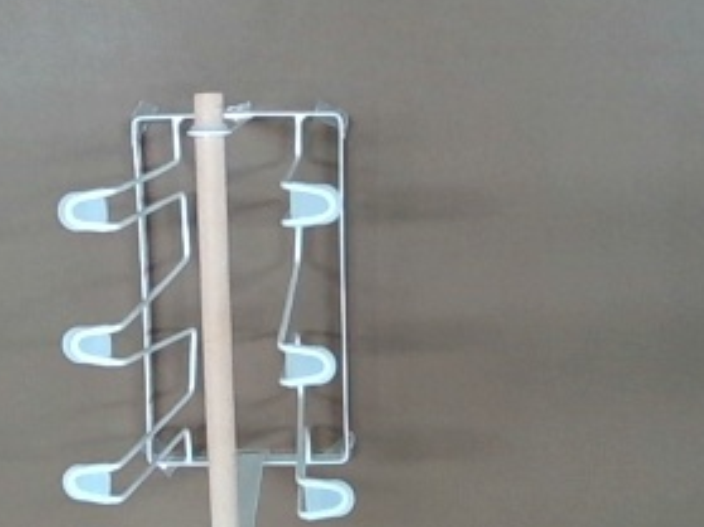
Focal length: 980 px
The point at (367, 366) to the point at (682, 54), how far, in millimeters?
~279 mm
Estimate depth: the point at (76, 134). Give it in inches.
That's 24.1 in.
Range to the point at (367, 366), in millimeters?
Somewhere near 645 mm.
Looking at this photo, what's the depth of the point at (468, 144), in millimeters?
Its depth is about 621 mm.
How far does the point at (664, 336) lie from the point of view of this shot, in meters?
0.647 m or so.
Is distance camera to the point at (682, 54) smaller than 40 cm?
nope
